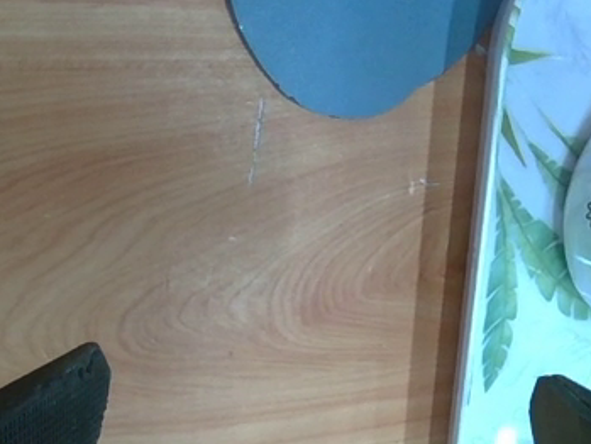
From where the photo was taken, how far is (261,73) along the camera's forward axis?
7.32 inches

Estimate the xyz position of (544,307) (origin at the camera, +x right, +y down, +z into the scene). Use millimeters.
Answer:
(84, 29, 243)

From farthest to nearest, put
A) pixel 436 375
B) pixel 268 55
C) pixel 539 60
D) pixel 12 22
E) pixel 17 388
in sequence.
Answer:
pixel 436 375, pixel 539 60, pixel 268 55, pixel 12 22, pixel 17 388

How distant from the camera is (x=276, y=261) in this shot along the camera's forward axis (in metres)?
0.202

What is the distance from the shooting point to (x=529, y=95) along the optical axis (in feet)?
0.709

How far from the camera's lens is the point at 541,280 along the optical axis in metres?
0.239

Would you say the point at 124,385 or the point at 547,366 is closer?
the point at 124,385

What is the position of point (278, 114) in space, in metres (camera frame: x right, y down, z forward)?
(-0.004, -0.027, 0.191)

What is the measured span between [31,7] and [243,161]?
60 mm

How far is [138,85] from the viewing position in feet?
0.573

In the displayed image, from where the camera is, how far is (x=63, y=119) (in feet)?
0.557

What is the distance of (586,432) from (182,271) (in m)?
0.112

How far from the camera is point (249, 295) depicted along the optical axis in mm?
202

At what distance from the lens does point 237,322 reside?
203 millimetres

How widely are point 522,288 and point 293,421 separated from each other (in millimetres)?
86

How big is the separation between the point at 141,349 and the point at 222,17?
0.284 ft

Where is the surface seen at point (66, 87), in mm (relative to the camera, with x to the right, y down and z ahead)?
(-51, -30, 169)

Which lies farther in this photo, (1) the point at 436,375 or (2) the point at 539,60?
(1) the point at 436,375

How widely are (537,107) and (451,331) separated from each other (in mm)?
75

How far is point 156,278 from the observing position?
0.190m

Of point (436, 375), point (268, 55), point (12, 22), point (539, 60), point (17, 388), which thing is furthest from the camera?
point (436, 375)

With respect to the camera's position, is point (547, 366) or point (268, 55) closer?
point (268, 55)

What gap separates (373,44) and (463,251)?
0.238ft
